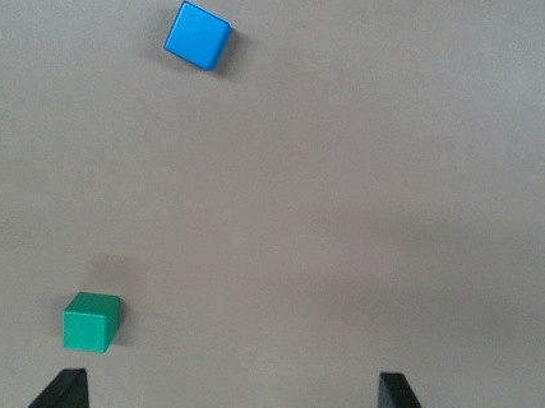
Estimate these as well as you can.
**Suppose the picture is mirrored left-to-right. Is the blue block at x=198, y=36 then to the left or right of the green cube at x=91, y=323?**
Left.

**To help someone find the green cube at x=91, y=323, should I tell them to look right of the blue block at x=198, y=36 in the image?**
No.

